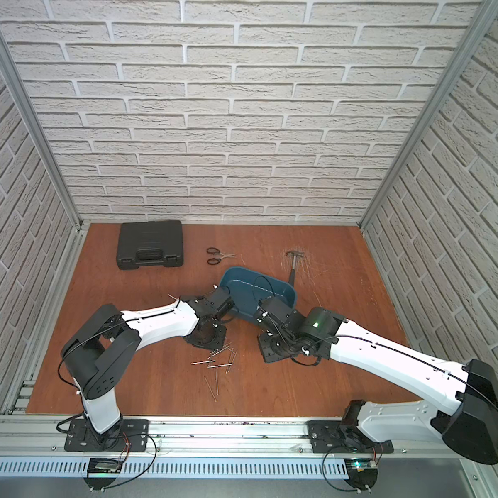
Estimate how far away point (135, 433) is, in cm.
75.5
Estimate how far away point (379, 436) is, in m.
0.612
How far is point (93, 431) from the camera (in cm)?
61.5
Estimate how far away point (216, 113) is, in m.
0.921
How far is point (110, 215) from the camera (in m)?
1.243
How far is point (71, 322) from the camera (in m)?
0.963
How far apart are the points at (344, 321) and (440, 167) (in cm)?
65.8
